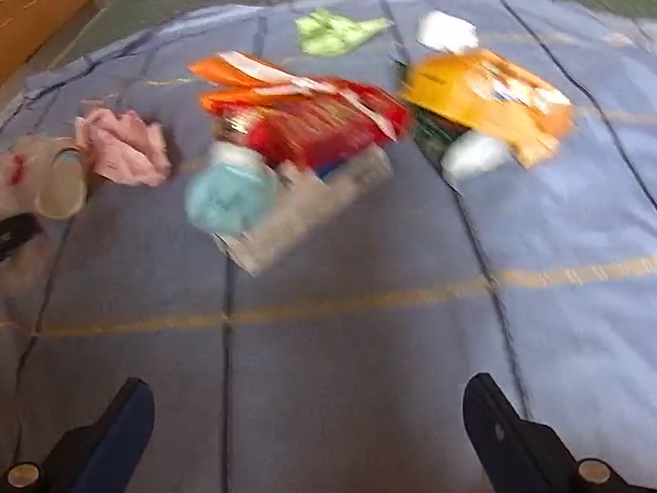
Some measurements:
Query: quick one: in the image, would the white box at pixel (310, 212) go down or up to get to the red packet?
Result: up
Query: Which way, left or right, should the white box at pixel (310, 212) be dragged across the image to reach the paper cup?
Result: left
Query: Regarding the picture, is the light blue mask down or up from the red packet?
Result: down
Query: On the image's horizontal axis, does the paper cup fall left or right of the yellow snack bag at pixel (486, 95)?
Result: left
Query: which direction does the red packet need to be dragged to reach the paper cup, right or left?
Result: left
